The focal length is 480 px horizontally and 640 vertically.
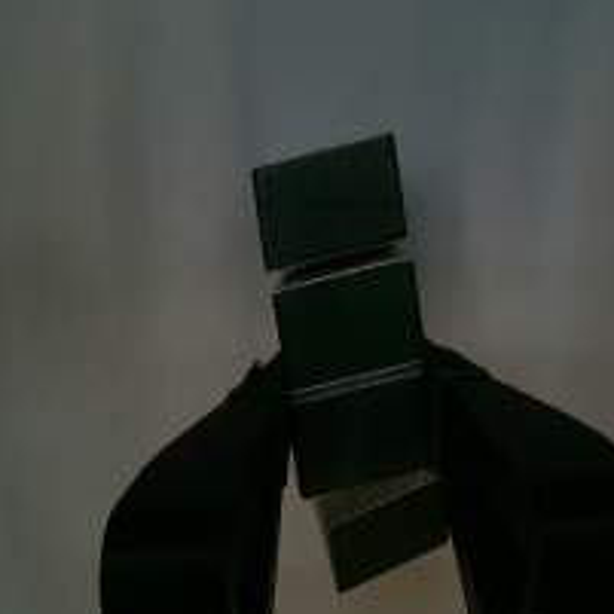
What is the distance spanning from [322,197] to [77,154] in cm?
11.9

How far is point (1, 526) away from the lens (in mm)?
217

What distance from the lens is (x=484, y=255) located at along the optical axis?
6.81 inches

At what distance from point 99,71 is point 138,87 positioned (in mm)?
16

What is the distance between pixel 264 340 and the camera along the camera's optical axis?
188 mm

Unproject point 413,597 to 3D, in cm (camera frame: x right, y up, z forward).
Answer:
(4.4, -9.0, 19.3)

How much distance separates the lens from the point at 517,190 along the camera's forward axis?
16.9 cm

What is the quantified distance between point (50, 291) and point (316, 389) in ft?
0.45

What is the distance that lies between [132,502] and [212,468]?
0.044 feet

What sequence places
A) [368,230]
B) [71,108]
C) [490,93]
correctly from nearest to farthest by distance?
[368,230] → [490,93] → [71,108]

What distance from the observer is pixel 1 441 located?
0.693 feet

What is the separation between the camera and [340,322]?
0.12 m

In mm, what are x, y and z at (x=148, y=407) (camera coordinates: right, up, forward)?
(-65, -31, 199)

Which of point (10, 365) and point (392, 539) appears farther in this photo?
point (10, 365)

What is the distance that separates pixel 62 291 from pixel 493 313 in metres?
0.17

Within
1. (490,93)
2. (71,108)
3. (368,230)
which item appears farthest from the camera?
(71,108)

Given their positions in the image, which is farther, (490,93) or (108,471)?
(108,471)

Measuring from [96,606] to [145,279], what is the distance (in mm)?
115

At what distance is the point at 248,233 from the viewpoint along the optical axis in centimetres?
18.4

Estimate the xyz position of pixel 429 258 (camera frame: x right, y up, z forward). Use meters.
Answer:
(0.046, 0.014, 0.176)

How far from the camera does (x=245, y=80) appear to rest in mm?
178

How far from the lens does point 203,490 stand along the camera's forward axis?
0.08 metres

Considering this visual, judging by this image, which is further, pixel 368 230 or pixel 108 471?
pixel 108 471
